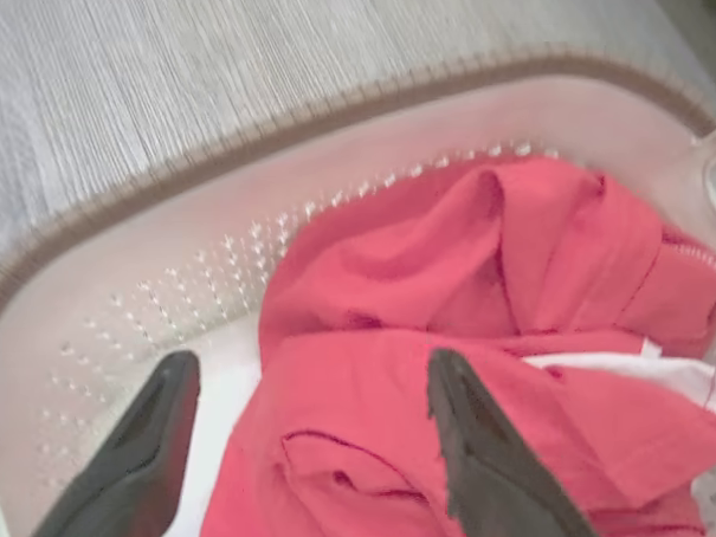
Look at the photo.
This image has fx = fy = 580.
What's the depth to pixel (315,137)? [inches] I'd estimate 8.5 inches.
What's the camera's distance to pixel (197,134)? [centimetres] It's 37.3 centimetres away.
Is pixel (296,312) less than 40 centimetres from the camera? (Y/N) Y
